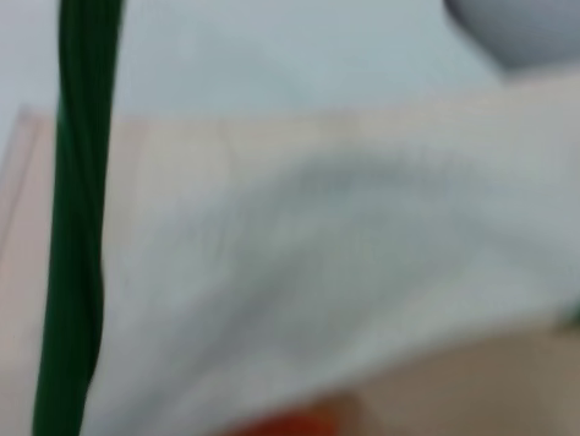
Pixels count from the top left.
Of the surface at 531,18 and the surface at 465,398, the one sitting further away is the surface at 531,18.
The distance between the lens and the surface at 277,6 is forty-six centimetres.
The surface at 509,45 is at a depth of forty-six centimetres.
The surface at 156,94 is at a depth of forty-three centimetres.
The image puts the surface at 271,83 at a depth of forty-three centimetres.
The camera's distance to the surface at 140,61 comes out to forty-five centimetres.
